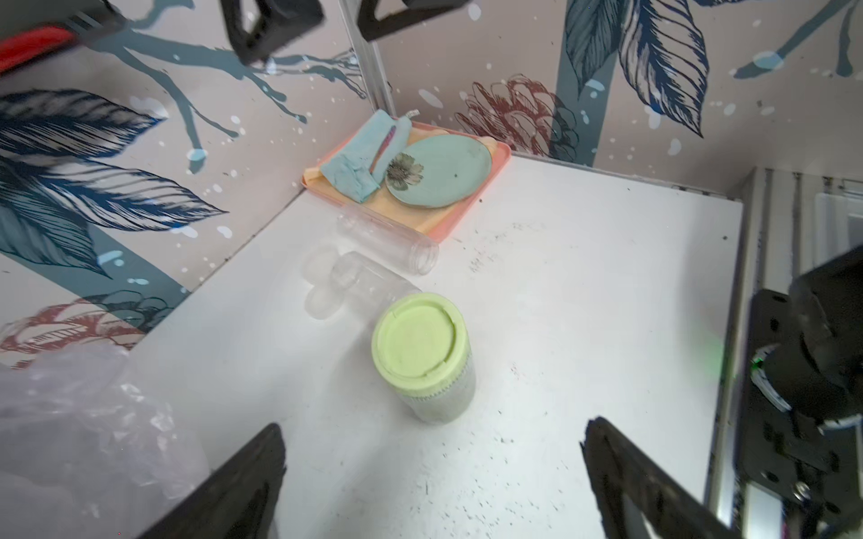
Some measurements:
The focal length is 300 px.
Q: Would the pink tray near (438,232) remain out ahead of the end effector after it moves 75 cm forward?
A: No
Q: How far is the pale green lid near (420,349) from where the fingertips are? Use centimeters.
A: Something like 15.0 cm.
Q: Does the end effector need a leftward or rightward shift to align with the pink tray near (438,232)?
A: Looks like right.
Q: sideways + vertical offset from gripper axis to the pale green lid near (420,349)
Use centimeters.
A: It's 0.7 cm left and 8.0 cm down.
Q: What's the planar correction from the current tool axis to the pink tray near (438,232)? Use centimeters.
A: Shift 1.5 cm right and 9.2 cm down.
